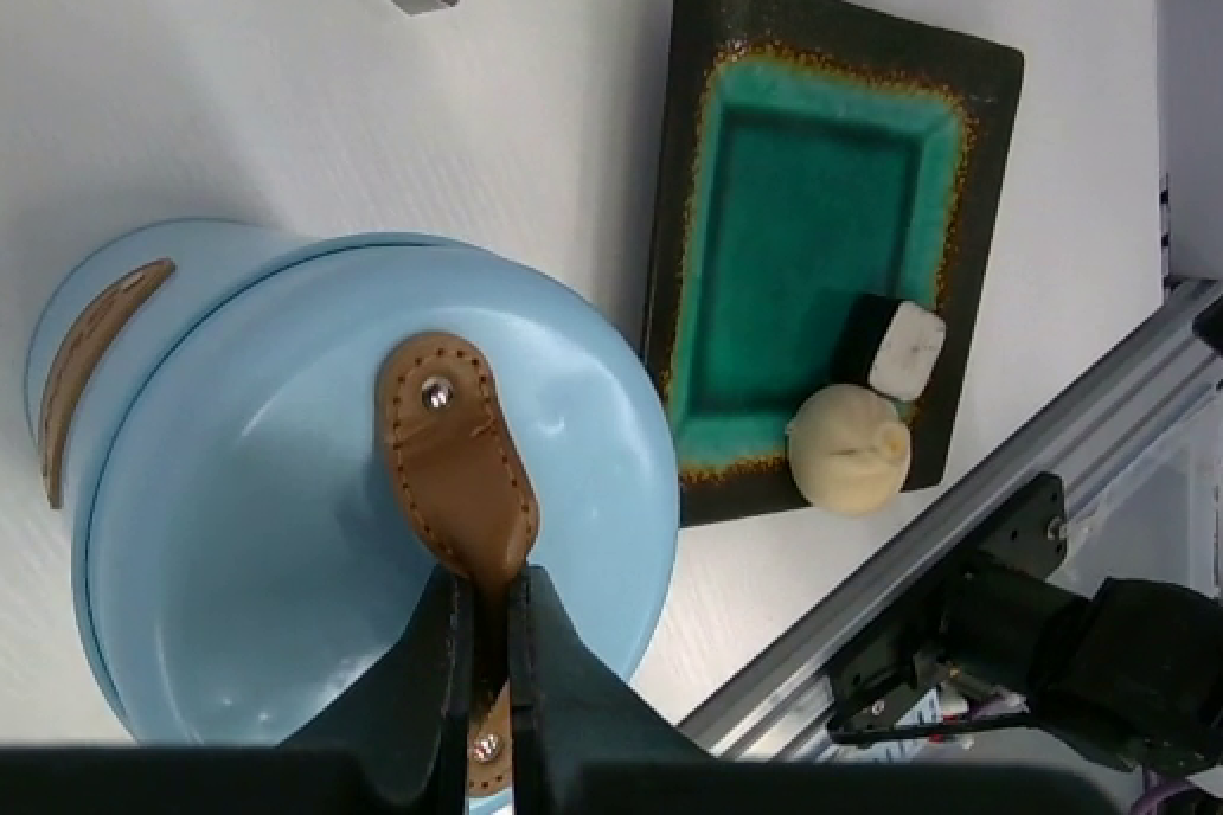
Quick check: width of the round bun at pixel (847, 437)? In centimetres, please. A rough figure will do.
Around 5 cm, I'd say.
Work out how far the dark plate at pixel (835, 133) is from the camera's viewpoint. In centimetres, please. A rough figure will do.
Looks like 38 cm.
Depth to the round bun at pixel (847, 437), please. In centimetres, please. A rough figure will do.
The camera is 39 cm from the round bun at pixel (847, 437).
